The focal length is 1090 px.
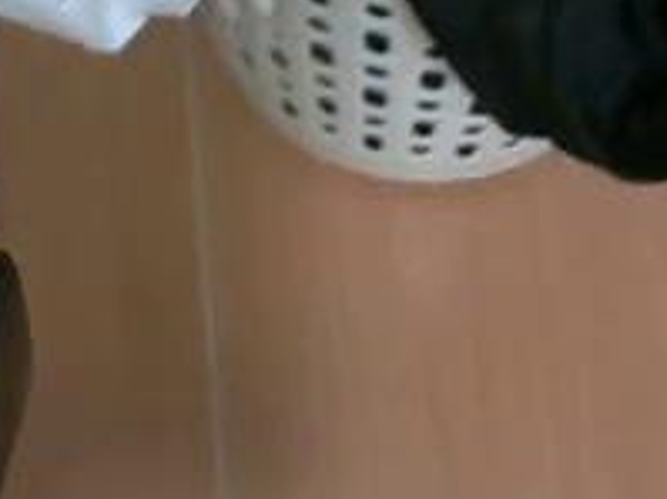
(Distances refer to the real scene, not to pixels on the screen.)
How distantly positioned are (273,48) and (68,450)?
11.96 inches

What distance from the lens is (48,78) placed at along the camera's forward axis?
34.20 inches

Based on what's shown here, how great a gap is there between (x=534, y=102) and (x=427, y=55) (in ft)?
0.490

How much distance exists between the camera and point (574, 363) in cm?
77.3

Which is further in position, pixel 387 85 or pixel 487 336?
pixel 487 336

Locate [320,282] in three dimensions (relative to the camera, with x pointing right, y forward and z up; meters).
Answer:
(-0.011, 0.797, -0.025)

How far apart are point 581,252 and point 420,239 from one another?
0.118 metres

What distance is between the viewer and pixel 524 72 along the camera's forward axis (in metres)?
0.468

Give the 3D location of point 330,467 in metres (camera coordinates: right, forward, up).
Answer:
(-0.004, 0.743, -0.149)

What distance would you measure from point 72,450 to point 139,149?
23.5cm

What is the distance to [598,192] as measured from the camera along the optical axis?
2.710 feet

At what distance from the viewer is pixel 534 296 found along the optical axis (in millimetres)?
793

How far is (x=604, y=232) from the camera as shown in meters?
0.814

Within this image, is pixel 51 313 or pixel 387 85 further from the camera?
pixel 51 313

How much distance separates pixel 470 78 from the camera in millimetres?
496

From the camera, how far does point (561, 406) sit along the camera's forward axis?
29.93 inches

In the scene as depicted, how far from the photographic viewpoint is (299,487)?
73.8cm

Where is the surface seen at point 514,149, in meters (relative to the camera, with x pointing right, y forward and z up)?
(0.122, 0.761, 0.068)

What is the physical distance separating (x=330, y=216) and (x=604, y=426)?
0.817ft

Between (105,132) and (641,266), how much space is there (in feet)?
1.351
